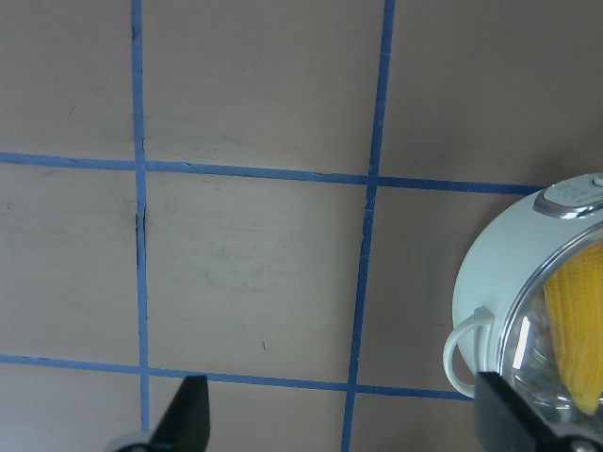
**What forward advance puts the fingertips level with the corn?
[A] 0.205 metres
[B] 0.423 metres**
A

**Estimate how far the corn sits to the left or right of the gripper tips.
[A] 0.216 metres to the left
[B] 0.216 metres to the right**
B

